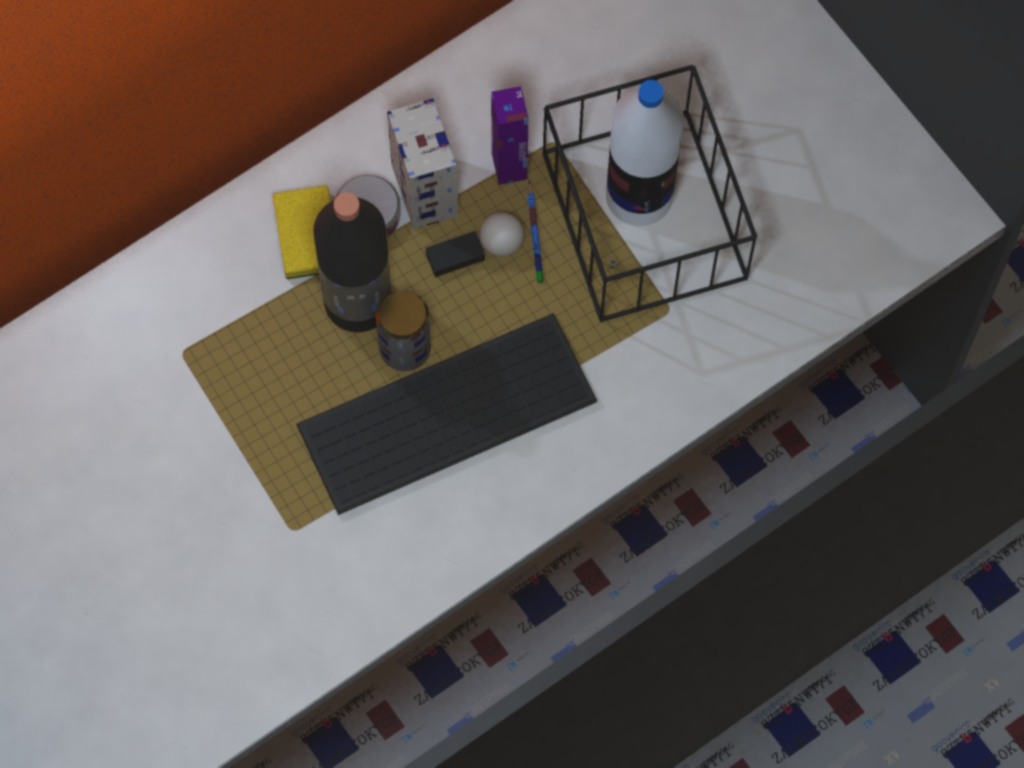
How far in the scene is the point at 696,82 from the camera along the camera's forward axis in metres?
3.725

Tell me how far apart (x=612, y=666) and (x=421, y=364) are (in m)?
0.539

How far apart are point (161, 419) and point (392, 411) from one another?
11.54 inches

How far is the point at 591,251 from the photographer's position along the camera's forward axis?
3.665 meters

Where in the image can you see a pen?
(535,235)

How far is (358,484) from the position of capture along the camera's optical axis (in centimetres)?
367.0

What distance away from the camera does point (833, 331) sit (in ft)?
12.342

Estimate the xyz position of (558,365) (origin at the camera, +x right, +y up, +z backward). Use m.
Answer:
(0.059, 0.023, -3.727)

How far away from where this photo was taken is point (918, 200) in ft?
12.548

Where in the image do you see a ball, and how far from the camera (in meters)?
[501,234], 3.746 meters

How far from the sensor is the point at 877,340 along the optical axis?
4.508 m

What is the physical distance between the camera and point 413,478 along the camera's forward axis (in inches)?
144.77

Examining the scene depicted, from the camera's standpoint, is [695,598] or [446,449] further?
[446,449]

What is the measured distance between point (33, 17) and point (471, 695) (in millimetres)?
1307

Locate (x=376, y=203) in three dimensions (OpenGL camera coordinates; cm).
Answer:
(-17.4, 23.2, -378.1)

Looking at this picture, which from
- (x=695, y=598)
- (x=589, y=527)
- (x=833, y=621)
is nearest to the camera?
(x=695, y=598)

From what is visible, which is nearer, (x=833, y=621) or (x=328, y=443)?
(x=328, y=443)

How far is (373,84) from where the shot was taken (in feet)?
14.294

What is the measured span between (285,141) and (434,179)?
698mm
